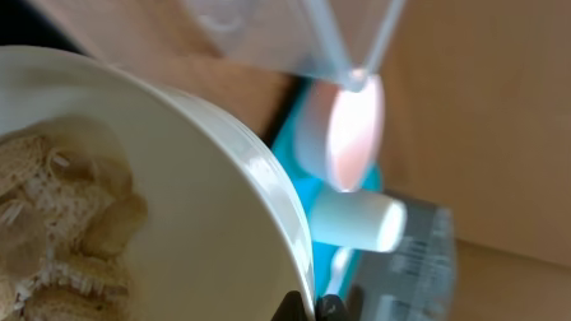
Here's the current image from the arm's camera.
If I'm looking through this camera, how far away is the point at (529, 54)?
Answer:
0.542 m.
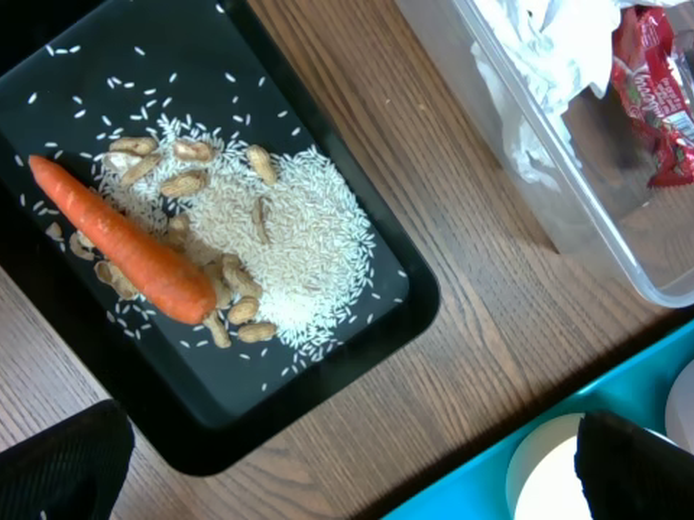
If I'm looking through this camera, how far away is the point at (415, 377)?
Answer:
0.312 m.
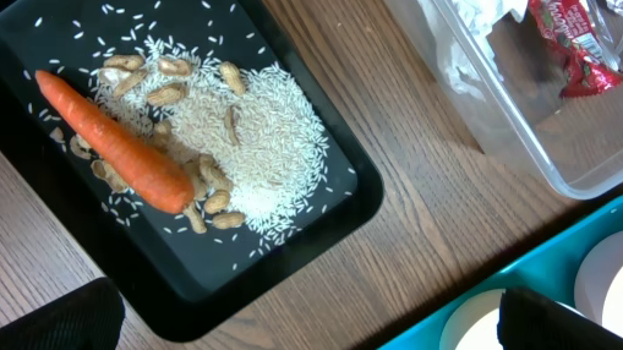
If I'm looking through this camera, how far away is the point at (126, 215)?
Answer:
0.298 m.
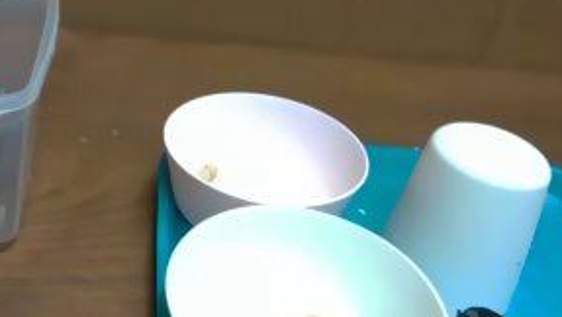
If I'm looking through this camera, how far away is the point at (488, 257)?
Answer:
0.343 m.
